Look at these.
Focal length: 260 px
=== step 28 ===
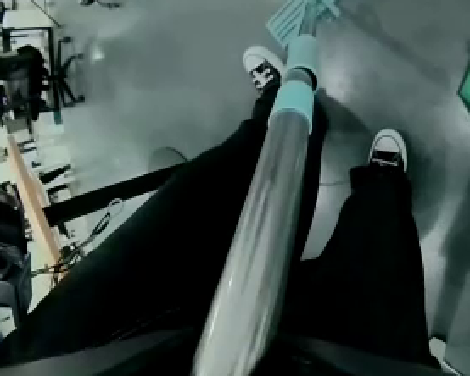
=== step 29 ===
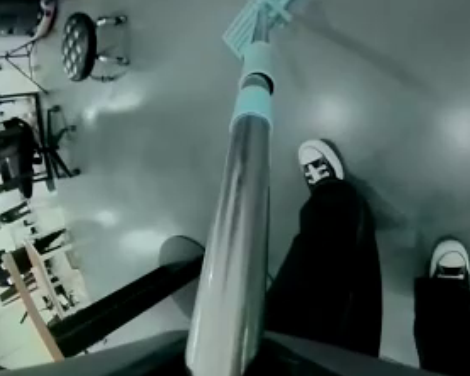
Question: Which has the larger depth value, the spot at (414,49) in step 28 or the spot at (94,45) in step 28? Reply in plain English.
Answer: The spot at (94,45) in step 28.

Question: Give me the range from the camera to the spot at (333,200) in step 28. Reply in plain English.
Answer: 0.84 meters from the camera.

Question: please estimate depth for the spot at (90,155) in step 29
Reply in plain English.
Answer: The camera is 1.71 meters from the spot at (90,155) in step 29.

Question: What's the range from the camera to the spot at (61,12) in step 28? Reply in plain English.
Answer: It's roughly 1.92 meters from the lens.

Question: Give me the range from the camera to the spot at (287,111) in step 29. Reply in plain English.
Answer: 0.77 meters, roughly.

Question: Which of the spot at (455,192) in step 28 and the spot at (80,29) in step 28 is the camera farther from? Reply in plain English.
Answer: The spot at (80,29) in step 28.

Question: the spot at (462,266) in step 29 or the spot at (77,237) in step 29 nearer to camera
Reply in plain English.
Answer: The spot at (462,266) in step 29 sits closer.

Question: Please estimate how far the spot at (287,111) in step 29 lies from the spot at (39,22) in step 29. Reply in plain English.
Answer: Around 2.25 meters, point to point.

